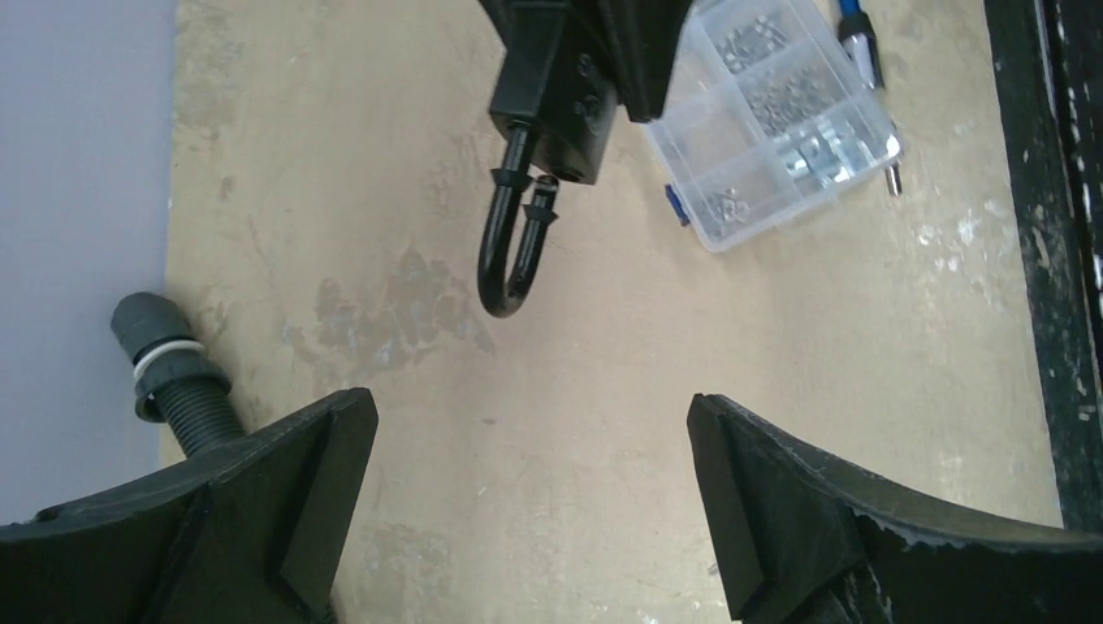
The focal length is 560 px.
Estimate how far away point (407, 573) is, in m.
0.44
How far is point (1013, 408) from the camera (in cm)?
35.1
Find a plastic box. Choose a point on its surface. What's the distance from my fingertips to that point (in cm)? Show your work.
Where the fingertips would meet: at (530, 407), depth ≈ 14.8 cm
Plastic box: at (771, 135), depth ≈ 37.0 cm
Forward = object depth - fingertip depth = 37.0 - 14.8 = 22.2 cm
Right of the fingertips ≈ 14.9 cm
Down from the fingertips ≈ -14.3 cm
Distance = √(forward² + right² + down²) = √(22.2² + 14.9² + (-14.3)²) = 30.3 cm
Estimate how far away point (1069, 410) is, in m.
0.34
